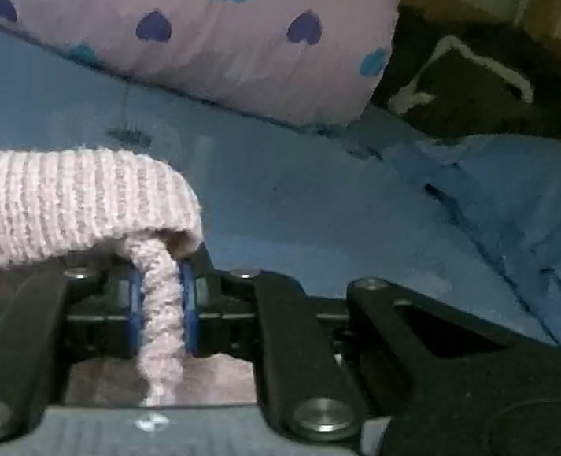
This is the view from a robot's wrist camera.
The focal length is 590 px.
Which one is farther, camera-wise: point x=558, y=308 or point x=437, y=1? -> point x=437, y=1
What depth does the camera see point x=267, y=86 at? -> 72.1 cm
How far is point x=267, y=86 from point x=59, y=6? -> 28.0 cm
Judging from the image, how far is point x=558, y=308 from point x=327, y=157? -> 35.2 cm
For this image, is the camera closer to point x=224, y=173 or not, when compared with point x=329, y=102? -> yes
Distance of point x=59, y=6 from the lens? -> 63.7 cm
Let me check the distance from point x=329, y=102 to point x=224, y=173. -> 23.2 cm
